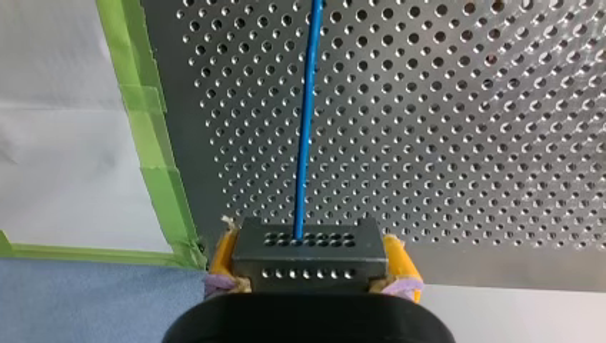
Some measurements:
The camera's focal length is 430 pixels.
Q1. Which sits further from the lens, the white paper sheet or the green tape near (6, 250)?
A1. the green tape

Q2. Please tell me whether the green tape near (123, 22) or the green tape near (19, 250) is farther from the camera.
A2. the green tape near (19, 250)

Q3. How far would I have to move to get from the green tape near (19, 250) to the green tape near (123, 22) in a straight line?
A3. 40.0 cm

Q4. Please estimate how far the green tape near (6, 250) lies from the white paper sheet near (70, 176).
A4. 20.8 cm

